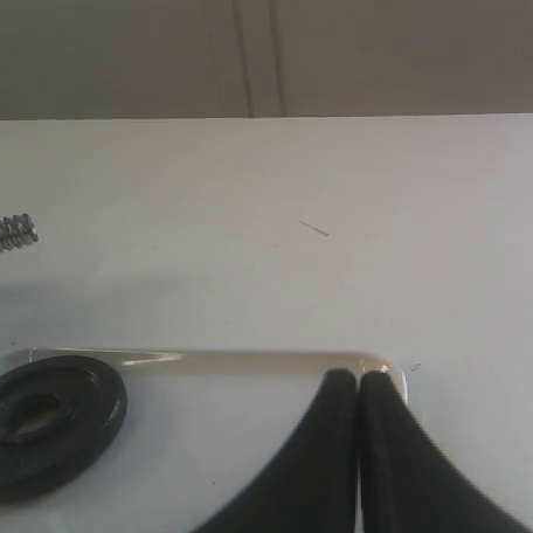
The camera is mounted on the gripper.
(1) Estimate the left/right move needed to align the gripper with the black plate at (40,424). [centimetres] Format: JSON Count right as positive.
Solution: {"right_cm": -18.2}
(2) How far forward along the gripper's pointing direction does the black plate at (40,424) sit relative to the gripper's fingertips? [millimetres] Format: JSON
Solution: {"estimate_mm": 184}
